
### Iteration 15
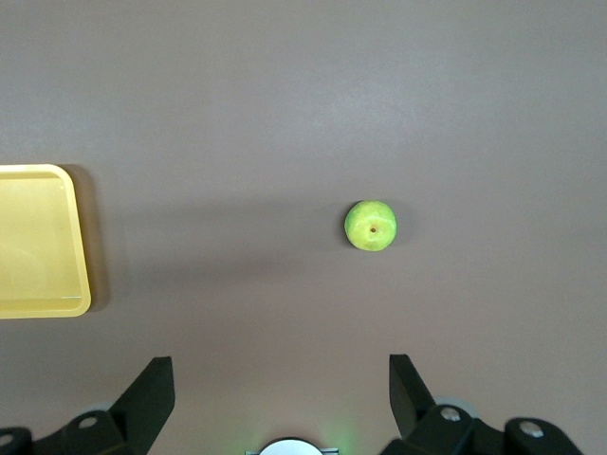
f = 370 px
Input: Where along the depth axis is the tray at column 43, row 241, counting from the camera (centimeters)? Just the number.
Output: 63.2
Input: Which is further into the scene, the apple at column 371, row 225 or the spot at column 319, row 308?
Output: spot at column 319, row 308
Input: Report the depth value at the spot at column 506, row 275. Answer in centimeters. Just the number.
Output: 64.9

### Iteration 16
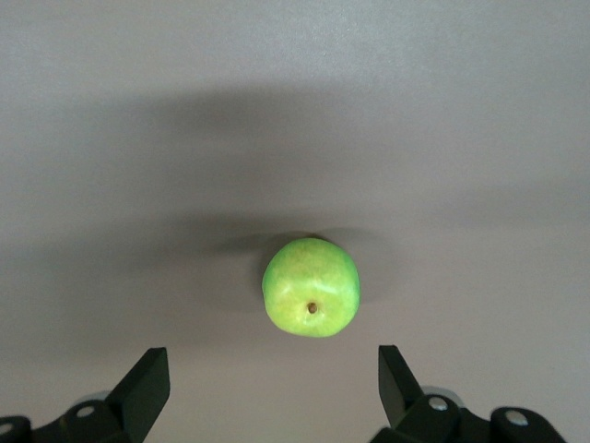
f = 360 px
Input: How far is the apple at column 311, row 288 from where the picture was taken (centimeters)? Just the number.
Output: 27.3
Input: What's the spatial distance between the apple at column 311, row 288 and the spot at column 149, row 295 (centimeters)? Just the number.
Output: 17.4

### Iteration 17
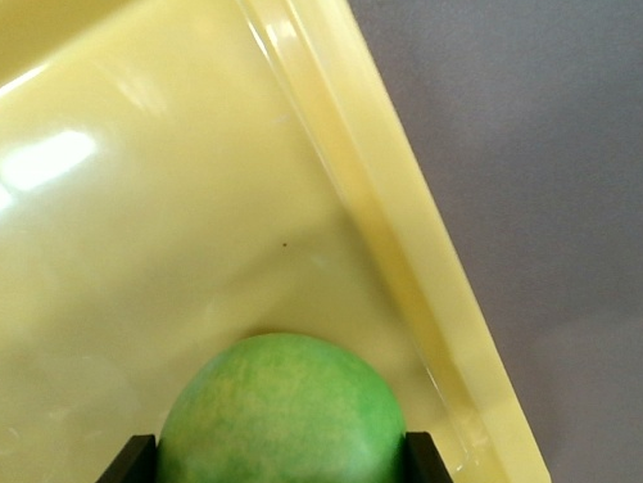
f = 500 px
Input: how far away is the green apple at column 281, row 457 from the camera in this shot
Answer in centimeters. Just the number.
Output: 12.8
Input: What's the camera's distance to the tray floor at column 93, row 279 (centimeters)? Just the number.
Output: 17.3
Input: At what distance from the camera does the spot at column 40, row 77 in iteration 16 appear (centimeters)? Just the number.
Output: 27.1
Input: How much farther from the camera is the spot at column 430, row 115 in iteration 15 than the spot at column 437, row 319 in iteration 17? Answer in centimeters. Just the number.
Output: 43.7
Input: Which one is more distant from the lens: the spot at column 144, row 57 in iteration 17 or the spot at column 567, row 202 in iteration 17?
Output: spot at column 567, row 202 in iteration 17
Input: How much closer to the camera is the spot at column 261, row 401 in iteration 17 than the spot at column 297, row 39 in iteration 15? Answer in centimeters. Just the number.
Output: 42.9
